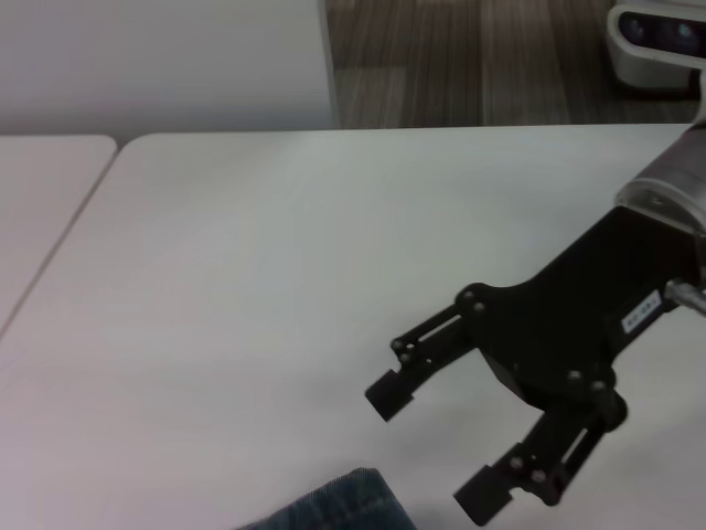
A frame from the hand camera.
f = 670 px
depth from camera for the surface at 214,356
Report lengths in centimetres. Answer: ~45 centimetres
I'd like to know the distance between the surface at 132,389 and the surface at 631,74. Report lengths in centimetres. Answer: ~195 centimetres
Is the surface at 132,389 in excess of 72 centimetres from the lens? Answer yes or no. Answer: no
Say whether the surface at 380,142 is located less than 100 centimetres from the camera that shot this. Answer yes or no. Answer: yes
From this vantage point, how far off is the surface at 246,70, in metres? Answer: ~0.63 metres
